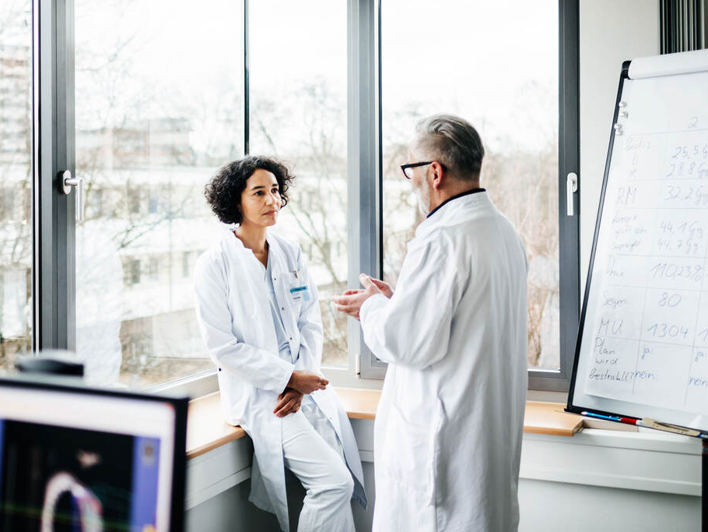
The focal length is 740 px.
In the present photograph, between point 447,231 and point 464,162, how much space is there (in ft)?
0.71

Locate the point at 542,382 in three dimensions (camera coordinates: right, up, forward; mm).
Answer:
(783, -483, 3102)

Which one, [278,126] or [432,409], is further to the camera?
[278,126]

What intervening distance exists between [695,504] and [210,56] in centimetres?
260

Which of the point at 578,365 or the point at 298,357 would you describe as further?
the point at 298,357

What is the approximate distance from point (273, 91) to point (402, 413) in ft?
6.23

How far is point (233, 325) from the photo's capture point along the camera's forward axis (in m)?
2.65

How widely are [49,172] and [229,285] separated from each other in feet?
2.33

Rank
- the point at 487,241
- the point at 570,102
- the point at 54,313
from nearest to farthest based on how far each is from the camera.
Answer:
the point at 487,241 → the point at 54,313 → the point at 570,102

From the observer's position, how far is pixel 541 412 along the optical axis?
2.90 metres

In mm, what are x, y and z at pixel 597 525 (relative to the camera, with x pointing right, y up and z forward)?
(876, -929, 2710)

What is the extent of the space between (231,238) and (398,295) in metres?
0.91

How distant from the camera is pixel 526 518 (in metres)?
2.80

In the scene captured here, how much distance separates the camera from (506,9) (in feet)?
10.3

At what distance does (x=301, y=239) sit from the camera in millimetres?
3454

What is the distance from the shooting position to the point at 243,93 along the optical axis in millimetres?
3502

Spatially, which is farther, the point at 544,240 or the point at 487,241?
the point at 544,240

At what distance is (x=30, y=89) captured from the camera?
2.38m

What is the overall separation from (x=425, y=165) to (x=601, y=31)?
118cm

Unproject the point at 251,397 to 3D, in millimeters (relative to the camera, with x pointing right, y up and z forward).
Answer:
(-365, -467, 2653)

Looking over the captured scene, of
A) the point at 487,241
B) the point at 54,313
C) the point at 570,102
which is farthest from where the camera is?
the point at 570,102

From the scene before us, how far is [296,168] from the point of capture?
11.4 ft

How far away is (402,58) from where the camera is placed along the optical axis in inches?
129
